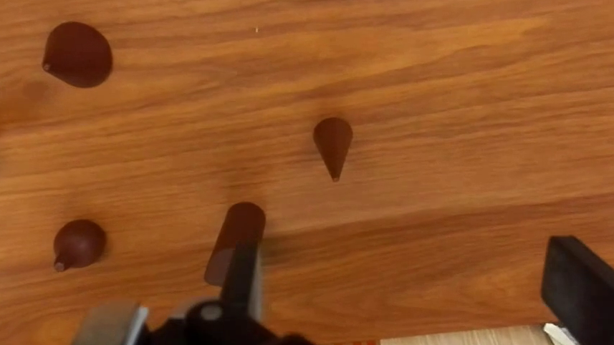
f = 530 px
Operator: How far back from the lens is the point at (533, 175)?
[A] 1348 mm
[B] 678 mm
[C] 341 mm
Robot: [C] 341 mm
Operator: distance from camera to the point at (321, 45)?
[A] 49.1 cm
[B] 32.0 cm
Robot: [B] 32.0 cm
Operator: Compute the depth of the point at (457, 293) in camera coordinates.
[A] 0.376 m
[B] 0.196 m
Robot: [A] 0.376 m
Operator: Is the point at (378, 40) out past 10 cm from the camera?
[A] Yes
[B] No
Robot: [A] Yes
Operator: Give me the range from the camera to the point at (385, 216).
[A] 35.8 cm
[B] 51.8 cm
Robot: [A] 35.8 cm
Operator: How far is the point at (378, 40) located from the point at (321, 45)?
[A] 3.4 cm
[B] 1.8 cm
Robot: [A] 3.4 cm
